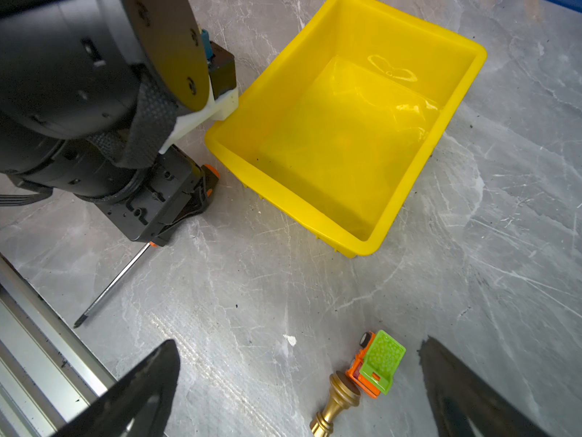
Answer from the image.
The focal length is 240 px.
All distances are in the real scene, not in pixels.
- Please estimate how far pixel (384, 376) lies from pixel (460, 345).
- approximately 9.1 cm
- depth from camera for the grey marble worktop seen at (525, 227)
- approximately 25.8 cm
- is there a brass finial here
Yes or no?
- yes
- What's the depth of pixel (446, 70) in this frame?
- approximately 27.6 cm
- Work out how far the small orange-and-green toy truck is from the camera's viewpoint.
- approximately 21.2 cm
